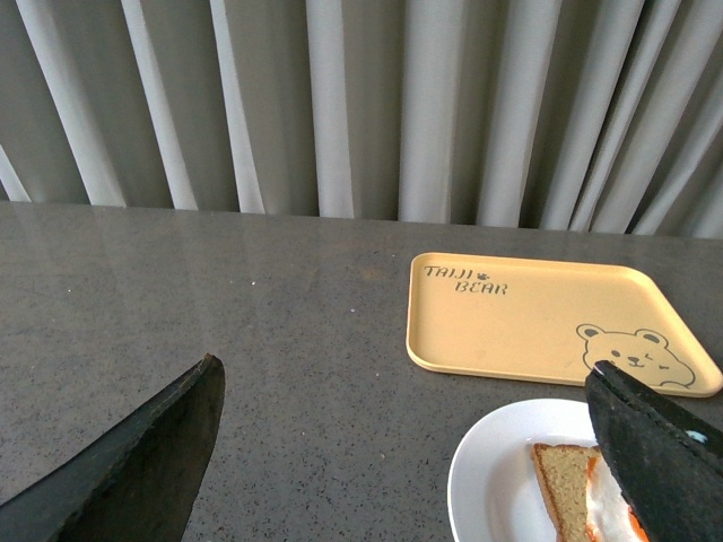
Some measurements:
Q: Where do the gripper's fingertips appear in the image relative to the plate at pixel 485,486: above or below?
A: In the image, the gripper's fingertips are above the plate at pixel 485,486.
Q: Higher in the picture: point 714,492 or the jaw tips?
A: In the picture, the jaw tips appear higher than point 714,492.
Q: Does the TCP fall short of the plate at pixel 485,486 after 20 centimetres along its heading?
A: no
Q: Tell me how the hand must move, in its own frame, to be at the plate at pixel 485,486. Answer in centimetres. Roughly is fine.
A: The gripper should go 8 centimetres right, 22 centimetres down and 12 centimetres forward.
